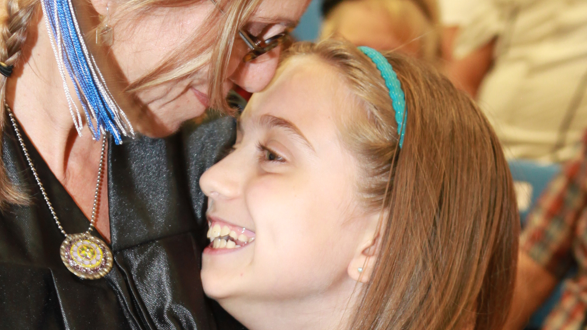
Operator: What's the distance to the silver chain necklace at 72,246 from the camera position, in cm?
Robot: 123.3 cm
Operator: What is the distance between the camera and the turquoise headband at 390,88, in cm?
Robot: 130.6 cm
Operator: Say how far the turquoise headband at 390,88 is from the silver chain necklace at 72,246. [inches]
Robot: 10.6 in
